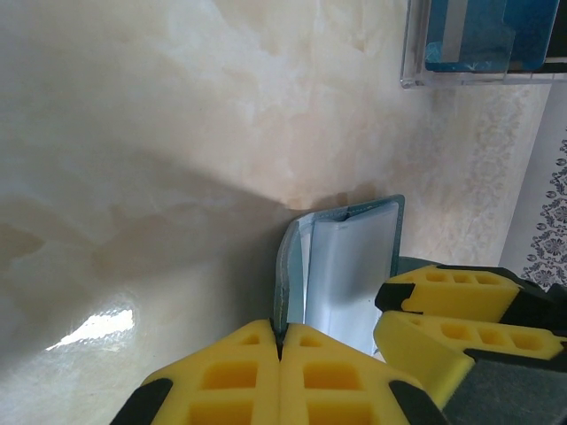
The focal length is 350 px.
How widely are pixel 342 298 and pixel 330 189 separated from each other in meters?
0.06

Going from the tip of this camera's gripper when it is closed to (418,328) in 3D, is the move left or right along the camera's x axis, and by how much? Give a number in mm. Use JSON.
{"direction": "right", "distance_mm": 54}

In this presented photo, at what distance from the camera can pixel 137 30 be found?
83 mm

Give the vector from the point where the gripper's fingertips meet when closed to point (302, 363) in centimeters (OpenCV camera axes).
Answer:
(0.4, -0.5, -2.5)

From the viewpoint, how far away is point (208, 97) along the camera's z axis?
0.10 m

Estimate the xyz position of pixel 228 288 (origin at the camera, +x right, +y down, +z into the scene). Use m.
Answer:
(-0.018, 0.026, 0.127)

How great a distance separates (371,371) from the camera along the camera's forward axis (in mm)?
66

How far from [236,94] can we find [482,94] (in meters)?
0.29

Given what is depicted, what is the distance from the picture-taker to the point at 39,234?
0.256 ft

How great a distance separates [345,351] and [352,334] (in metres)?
0.12

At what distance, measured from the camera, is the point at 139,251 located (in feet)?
0.32

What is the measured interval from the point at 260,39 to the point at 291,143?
1.51 inches

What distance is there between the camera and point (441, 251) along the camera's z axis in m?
0.33

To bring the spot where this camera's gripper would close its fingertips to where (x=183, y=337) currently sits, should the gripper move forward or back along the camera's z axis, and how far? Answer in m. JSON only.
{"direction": "forward", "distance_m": 0.023}

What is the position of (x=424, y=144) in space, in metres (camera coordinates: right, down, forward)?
(0.099, -0.048, 0.234)

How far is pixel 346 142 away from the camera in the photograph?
0.534 ft

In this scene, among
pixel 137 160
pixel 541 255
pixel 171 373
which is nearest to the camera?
pixel 171 373

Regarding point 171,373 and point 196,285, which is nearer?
point 171,373

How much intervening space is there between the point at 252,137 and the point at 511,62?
0.14m

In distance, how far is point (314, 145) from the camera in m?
0.14

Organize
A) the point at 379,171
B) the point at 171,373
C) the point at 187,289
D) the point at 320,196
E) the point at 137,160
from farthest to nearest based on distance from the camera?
the point at 379,171 → the point at 320,196 → the point at 187,289 → the point at 137,160 → the point at 171,373

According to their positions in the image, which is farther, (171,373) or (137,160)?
(137,160)

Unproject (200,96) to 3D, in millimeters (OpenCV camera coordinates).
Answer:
(-22, -34, 100)

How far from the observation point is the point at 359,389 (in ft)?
0.21

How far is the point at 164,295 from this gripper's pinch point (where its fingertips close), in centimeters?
3.9

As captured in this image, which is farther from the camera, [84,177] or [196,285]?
[196,285]

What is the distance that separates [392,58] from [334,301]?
125 mm
